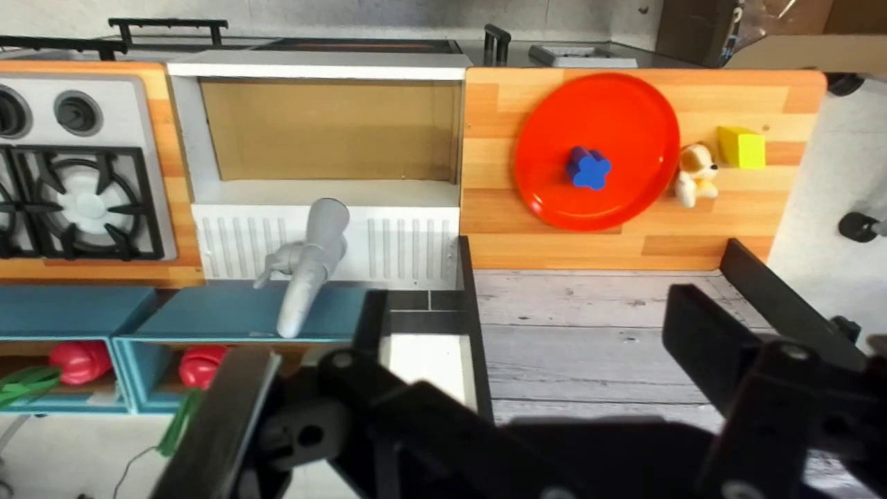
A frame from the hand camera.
Quick check: how far is the yellow block located at (741, 146) from the table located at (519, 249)? [inches] Reply in plain English.
Answer:
Estimated: 10.7 inches.
Work out whether the table or the blue star-shaped block located at (589, 170) is the more distant one. Reply in plain English.
Answer:
the table
What's the camera's distance to the yellow block located at (741, 146)? [inches] Reply in plain English.
Answer:
Roughly 22.2 inches.
How wide is the dog toy where the fingers would close on it? [inches] Reply in plain English.
Answer:
Just about 1.7 inches.
Give me the direct distance from the dog toy located at (695, 173) to the blue star-shaped block located at (589, 170). [inches] Reply in plain English.
Answer:
roughly 5.2 inches
What is the real-world size of the dog toy at its longest? [inches] Reply in plain English.
Answer:
2.6 inches.
I'd like to know the width of the red plate. [inches] Reply in plain English.
Answer:
7.3 inches wide.
